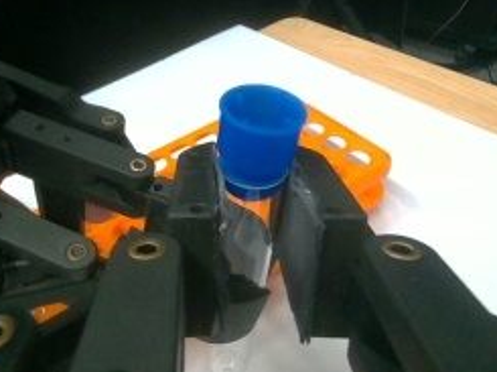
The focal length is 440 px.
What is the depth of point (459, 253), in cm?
28.4
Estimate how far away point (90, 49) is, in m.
1.066
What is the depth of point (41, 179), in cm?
14.7
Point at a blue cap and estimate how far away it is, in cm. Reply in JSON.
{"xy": [262, 112], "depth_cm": 7.5}
